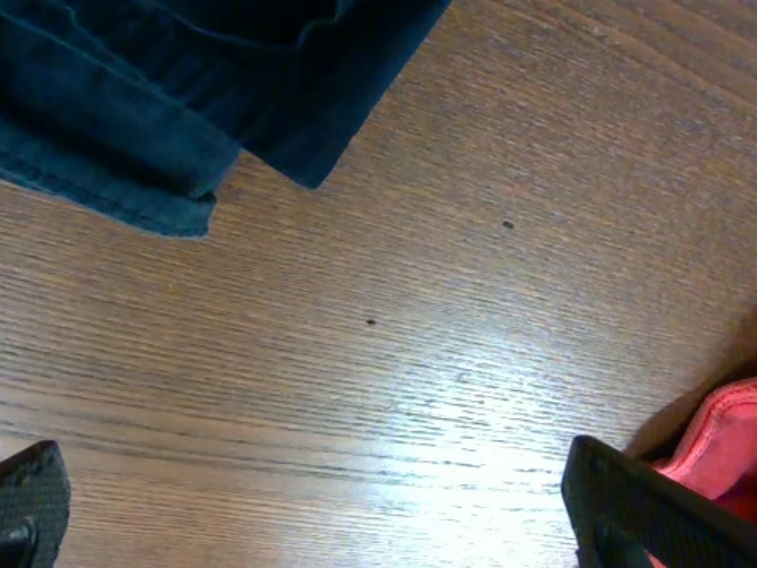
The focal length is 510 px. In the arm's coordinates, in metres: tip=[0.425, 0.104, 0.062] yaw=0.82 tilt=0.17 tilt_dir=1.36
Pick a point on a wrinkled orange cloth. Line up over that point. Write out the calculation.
Wrinkled orange cloth: at (748, 458)
Where the gripper would land: (285, 311)
Error right in the image ≈ 0.200 m
Error up in the image ≈ -0.083 m
Image right, in the arm's axes = (cos(yaw), sin(yaw)) = (cos(0.82), sin(0.82)) = (0.682, 0.731)
Image up, in the arm's axes = (-sin(yaw), cos(yaw)) = (-0.731, 0.682)
Move = error right * image right + error up * image up = 0.200 * (0.682, 0.731) + (-0.083) * (-0.731, 0.682) = (0.197, 0.090) m
New position = tip + move = (0.425, 0.104) + (0.197, 0.090) = (0.622, 0.194) m
Length of the move = sqrt(0.197^2 + 0.090^2) = 0.217 m
Lined up before the move (within 0.02 m)? 0.217 >= 0.02, so no
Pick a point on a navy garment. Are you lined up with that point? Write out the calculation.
Navy garment: at (103, 100)
Where the gripper would land: (285, 311)
Error right in the image ≈ -0.037 m
Error up in the image ≈ 0.064 m
Image right, in the arm's axes = (cos(yaw), sin(yaw)) = (cos(0.82), sin(0.82)) = (0.682, 0.731)
Image up, in the arm's axes = (-sin(yaw), cos(yaw)) = (-0.731, 0.682)
Move = error right * image right + error up * image up = -0.037 * (0.682, 0.731) + 0.064 * (-0.731, 0.682) = (-0.072, 0.017) m
New position = tip + move = (0.425, 0.104) + (-0.072, 0.017) = (0.353, 0.121) m
Length of the move = sqrt((-0.072)^2 + 0.017^2) = 0.074 m
Lined up (within 0.02 m)? 0.074 >= 0.02, so no
